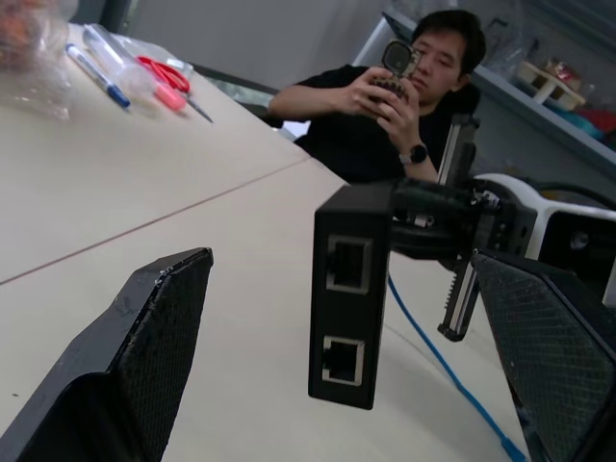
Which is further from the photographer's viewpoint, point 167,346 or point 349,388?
point 349,388

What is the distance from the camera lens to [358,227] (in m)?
0.088

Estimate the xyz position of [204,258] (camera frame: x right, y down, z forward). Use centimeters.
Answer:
(-2.7, 0.7, 10.0)

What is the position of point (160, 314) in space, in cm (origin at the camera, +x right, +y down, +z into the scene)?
(-2.7, 1.5, 6.9)

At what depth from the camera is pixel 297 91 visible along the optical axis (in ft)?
2.968

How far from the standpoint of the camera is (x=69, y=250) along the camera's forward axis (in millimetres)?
237

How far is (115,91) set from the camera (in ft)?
1.412

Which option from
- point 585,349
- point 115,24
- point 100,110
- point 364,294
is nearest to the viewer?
point 585,349

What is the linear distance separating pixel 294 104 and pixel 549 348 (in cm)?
89.1

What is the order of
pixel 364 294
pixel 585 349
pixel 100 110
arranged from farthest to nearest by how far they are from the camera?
pixel 100 110
pixel 364 294
pixel 585 349

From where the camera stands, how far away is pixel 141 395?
6.4 cm

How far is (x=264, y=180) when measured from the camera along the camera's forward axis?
507 millimetres

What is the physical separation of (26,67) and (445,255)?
14.41 inches

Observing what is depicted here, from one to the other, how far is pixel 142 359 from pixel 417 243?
0.126m

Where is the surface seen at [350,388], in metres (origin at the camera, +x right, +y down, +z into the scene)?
(0.011, 0.040, 0.098)

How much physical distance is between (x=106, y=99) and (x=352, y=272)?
456 mm

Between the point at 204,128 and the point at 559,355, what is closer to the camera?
the point at 559,355

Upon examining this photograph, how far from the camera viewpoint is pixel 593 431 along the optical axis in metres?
0.062

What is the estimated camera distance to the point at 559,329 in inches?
2.67

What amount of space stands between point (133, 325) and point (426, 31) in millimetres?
1088

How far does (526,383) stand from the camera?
0.078 m

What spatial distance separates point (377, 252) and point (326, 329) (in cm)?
2.4
